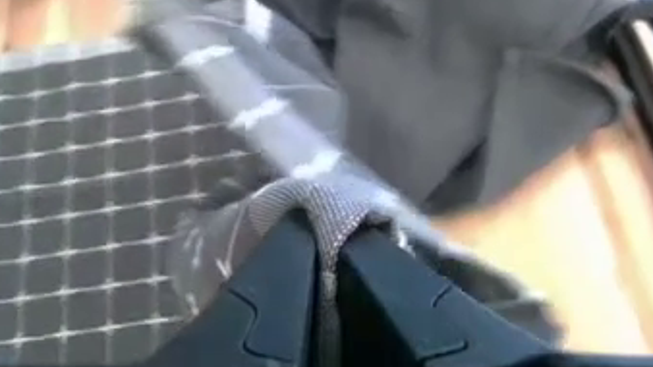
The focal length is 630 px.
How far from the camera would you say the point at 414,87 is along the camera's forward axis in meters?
0.513

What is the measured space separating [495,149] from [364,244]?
417mm

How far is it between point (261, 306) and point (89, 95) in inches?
20.31

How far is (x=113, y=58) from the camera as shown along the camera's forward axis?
1.799ft

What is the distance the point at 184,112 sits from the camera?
0.528 meters

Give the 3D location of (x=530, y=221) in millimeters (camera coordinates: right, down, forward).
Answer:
(152, 27, 492)

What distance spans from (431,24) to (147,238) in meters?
0.292

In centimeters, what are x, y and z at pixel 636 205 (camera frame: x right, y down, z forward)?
(23.2, 1.5, 49.8)

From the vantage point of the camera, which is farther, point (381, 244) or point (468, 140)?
point (468, 140)

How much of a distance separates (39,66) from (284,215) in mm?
528

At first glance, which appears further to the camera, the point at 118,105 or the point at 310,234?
the point at 118,105

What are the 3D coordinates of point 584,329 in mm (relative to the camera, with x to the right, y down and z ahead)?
(178, 100, 463)

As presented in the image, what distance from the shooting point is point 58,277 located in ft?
1.546

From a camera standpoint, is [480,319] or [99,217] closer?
[480,319]

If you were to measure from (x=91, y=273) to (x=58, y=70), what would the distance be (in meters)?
0.197

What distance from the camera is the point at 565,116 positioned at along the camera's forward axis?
0.492m

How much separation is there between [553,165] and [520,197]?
1.57 inches

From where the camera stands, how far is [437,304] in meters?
0.072

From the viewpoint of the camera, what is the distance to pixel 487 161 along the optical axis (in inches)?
19.05

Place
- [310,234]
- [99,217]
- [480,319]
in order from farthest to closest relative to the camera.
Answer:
[99,217] → [310,234] → [480,319]

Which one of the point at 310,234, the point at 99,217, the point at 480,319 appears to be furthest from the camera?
the point at 99,217

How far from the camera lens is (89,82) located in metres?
0.539

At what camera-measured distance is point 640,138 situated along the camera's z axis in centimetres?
51.9
